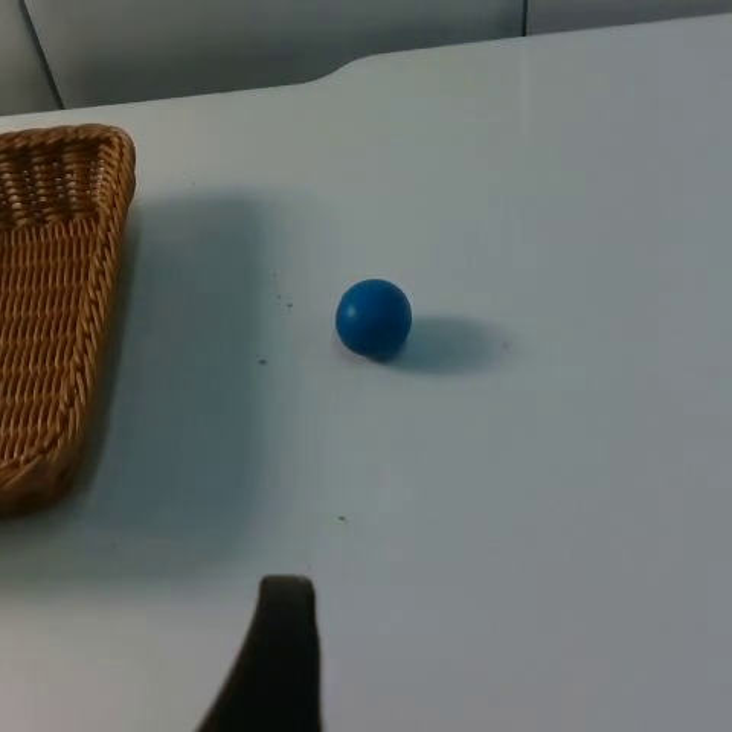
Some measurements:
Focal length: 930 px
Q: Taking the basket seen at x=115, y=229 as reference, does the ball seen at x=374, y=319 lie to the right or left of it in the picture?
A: right
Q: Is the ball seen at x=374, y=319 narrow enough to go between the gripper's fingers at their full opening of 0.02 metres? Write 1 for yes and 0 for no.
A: 0
